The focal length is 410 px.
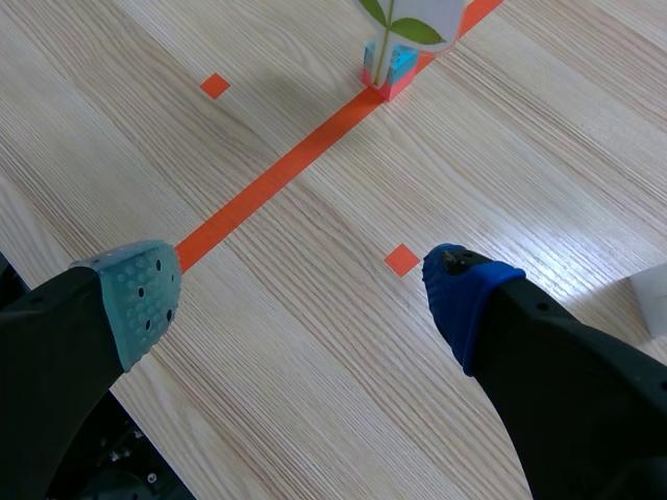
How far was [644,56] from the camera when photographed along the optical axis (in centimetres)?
37.0

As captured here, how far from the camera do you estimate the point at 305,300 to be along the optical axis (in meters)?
0.30

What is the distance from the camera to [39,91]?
1.144ft

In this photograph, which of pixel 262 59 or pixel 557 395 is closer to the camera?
pixel 557 395

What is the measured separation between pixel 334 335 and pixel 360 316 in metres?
0.02

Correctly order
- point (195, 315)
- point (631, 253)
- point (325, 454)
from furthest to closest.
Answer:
point (631, 253)
point (195, 315)
point (325, 454)

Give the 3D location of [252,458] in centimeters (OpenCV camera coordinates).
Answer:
(-5.7, 13.9, 26.6)

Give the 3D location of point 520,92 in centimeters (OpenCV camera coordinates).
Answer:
(16.0, -13.7, 35.6)

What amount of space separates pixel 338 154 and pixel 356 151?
1.6cm

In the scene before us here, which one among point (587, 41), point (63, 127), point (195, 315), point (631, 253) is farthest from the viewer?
point (587, 41)

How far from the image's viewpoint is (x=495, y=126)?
1.133ft

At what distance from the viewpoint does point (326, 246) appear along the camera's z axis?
31.1 centimetres

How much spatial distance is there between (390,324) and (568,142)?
219mm

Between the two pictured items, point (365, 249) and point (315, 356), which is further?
point (365, 249)

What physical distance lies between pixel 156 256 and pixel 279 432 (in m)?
0.20

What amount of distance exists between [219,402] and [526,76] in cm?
37.0

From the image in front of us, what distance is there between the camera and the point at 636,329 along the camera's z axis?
0.971 feet

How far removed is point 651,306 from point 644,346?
0.03m

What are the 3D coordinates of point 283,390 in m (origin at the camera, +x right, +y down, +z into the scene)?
(-0.038, 0.098, 0.280)

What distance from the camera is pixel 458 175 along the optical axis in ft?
1.08

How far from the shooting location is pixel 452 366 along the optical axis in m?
0.29

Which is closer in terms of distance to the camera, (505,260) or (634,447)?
(634,447)

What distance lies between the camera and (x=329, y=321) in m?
0.29
